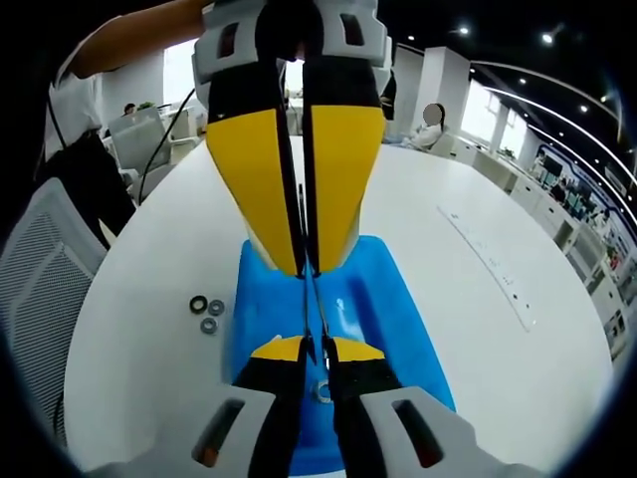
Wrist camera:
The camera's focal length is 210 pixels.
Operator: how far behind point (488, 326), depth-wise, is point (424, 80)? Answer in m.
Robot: 2.660
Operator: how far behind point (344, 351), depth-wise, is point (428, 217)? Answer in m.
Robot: 0.251
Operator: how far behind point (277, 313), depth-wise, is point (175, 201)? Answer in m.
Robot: 0.120
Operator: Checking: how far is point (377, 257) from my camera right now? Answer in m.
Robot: 0.182
